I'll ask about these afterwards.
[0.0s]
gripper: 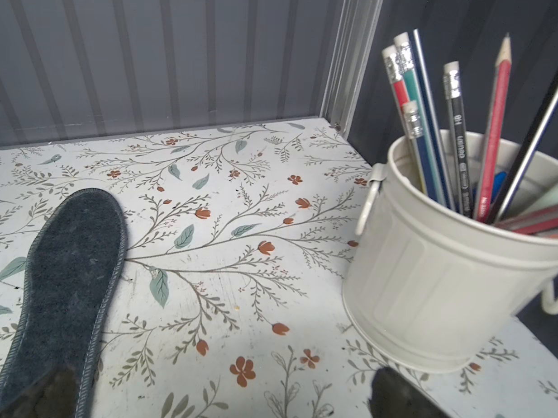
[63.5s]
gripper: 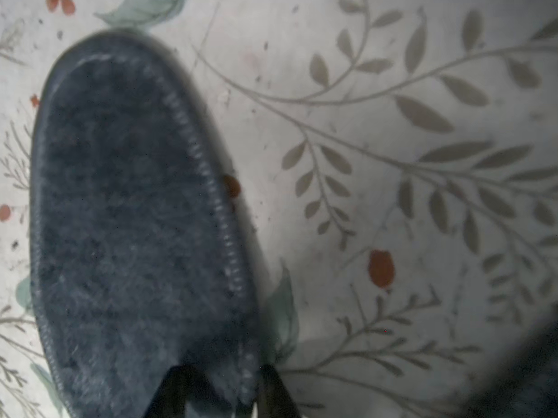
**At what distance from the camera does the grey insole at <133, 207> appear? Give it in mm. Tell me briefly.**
Approximately 86 millimetres.

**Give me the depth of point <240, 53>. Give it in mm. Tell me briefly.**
Depth: 75 millimetres.

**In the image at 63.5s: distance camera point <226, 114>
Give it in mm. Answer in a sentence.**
I'd say 78 millimetres.

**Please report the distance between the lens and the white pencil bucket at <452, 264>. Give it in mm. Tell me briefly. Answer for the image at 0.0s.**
About 169 millimetres.

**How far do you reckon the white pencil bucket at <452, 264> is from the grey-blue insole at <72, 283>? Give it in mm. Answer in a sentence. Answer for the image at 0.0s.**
My estimate is 253 millimetres.

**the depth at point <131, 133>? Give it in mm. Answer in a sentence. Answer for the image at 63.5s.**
It's about 81 millimetres away.

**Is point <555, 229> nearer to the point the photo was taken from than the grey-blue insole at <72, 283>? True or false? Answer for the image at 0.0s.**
True

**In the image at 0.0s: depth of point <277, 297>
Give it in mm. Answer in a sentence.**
It's roughly 244 millimetres from the lens.

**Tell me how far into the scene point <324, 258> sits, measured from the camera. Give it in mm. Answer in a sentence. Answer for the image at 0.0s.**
I'd estimate 282 millimetres.

